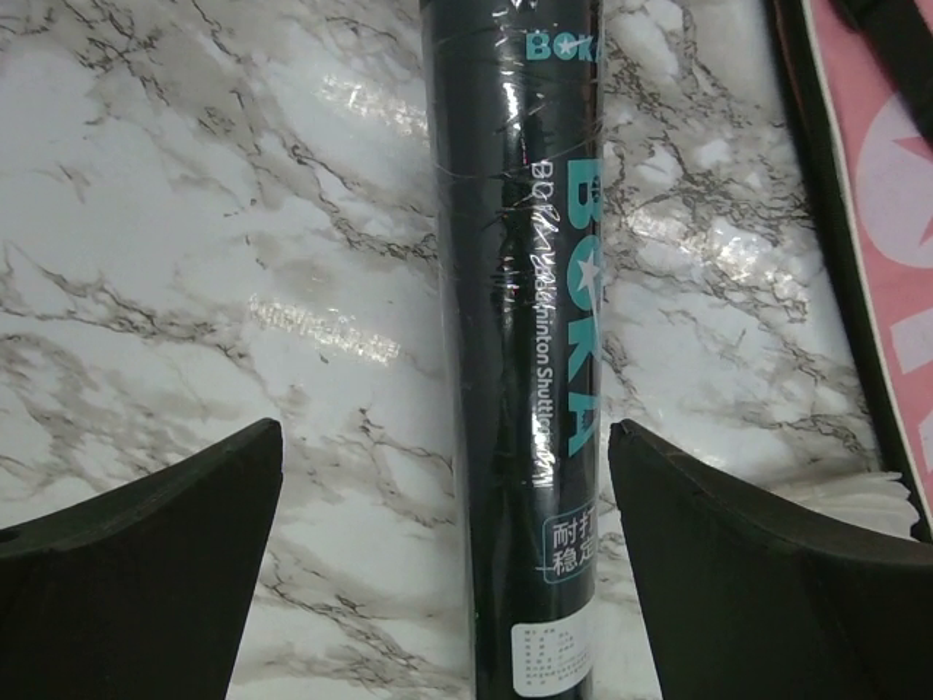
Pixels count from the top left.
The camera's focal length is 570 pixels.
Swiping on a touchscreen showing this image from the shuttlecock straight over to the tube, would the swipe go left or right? Left.
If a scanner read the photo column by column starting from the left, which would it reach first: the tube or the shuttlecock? The tube.
